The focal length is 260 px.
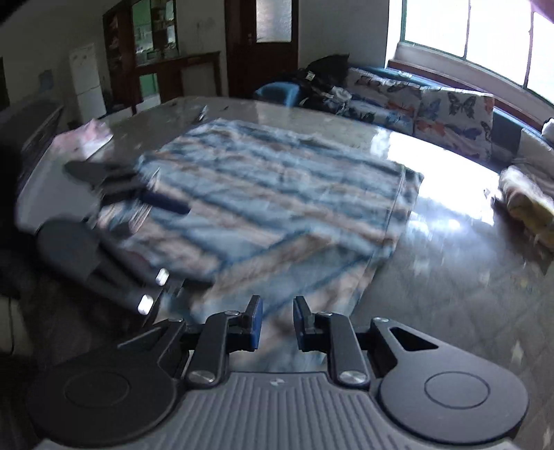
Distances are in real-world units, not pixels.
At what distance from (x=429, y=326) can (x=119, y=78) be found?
530.2cm

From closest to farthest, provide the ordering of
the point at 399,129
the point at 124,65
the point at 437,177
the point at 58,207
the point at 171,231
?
the point at 58,207, the point at 171,231, the point at 437,177, the point at 399,129, the point at 124,65

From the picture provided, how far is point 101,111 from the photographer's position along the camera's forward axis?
130.99 inches

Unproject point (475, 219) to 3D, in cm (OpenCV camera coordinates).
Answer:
(28.1, -2.7, 28.4)

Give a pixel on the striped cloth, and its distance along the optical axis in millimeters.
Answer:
[270,193], 316 millimeters

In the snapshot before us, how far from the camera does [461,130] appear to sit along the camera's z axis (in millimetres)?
1290

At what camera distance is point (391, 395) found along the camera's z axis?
0.05 metres

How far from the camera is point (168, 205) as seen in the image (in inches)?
9.16

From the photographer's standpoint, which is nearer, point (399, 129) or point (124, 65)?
point (399, 129)

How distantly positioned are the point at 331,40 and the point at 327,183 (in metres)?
2.07

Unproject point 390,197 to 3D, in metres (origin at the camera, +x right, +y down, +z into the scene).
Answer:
(0.144, -0.054, 0.302)

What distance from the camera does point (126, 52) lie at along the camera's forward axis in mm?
3045

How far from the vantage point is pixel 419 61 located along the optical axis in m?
1.73

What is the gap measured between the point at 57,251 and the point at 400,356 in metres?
0.17

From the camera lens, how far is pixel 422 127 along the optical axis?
4.587 ft

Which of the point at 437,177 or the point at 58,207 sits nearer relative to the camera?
the point at 58,207

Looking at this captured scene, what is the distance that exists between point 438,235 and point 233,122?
443 mm

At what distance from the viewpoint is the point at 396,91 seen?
1439 millimetres
